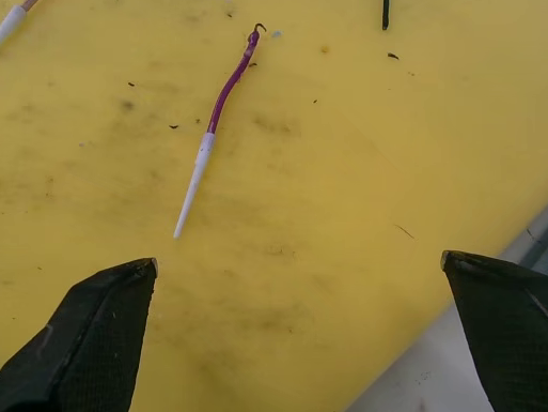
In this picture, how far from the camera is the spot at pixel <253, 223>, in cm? Around 15.7 centimetres.
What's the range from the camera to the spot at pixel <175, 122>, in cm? Around 16.9 centimetres.
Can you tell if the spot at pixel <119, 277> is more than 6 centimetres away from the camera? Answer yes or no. Yes.
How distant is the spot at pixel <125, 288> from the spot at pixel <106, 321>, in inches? Around 0.4 inches.
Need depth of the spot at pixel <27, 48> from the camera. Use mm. Around 173 millimetres.
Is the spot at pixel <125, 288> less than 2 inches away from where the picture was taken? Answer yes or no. No.
